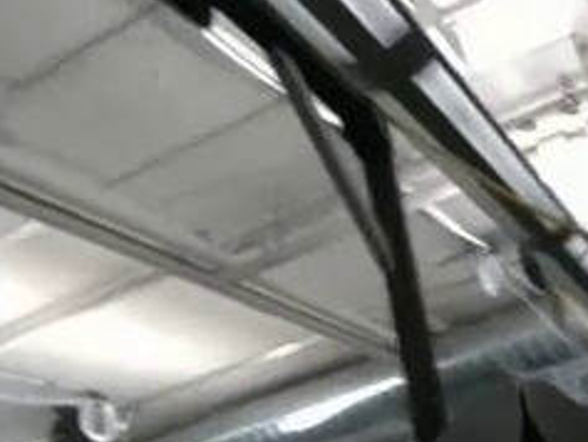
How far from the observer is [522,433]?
0.084 m

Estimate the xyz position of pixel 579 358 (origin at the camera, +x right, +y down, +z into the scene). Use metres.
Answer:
(1.863, 0.899, 5.030)

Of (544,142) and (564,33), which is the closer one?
(564,33)

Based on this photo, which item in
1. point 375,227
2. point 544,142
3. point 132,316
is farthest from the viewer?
point 132,316

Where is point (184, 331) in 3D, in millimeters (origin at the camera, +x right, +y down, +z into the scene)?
(-595, 635, 4777)

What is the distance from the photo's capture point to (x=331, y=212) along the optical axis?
3.776 metres

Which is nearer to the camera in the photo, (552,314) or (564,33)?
(564,33)

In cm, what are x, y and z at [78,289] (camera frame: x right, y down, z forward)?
(-102.6, 34.3, 422.0)

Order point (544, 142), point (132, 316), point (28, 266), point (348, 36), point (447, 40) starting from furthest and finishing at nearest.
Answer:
point (132, 316) → point (28, 266) → point (544, 142) → point (447, 40) → point (348, 36)

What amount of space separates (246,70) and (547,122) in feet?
3.985

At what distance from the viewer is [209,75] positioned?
3.039 metres

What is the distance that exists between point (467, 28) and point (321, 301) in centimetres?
200.8

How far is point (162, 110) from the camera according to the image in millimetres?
3169

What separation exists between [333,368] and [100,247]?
2.157 metres

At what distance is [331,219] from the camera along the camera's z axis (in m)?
3.776

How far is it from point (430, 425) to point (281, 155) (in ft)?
8.692

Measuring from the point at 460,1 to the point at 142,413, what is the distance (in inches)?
154.52

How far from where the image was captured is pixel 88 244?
3839mm

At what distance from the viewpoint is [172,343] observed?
16.175 ft

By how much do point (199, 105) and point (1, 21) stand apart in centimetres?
72.3

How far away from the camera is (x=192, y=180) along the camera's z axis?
11.698 feet

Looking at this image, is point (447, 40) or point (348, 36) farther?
point (447, 40)

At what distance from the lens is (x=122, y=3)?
2.714 metres
